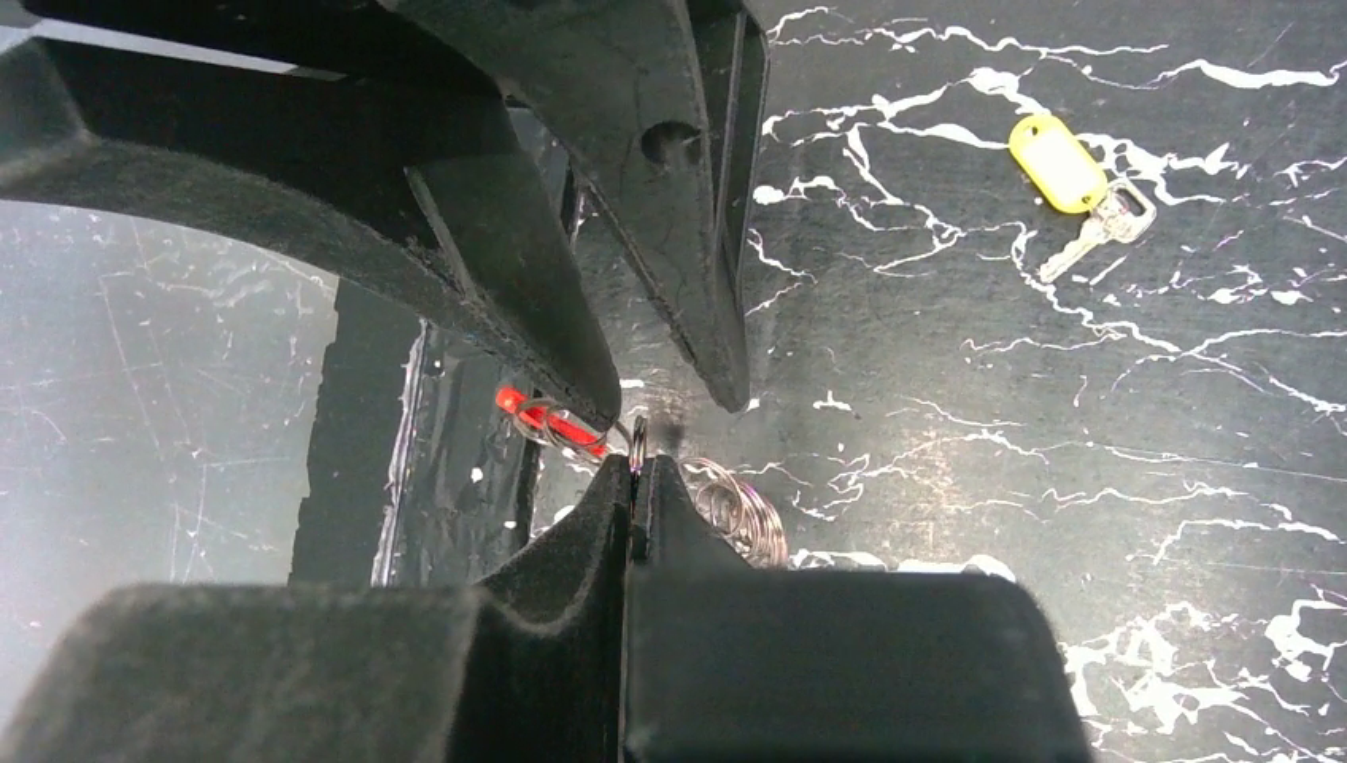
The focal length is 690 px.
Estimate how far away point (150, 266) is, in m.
0.390
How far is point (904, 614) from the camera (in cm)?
3.2
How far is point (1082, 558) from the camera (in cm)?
28.1
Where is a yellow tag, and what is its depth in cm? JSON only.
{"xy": [1063, 170], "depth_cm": 28.8}
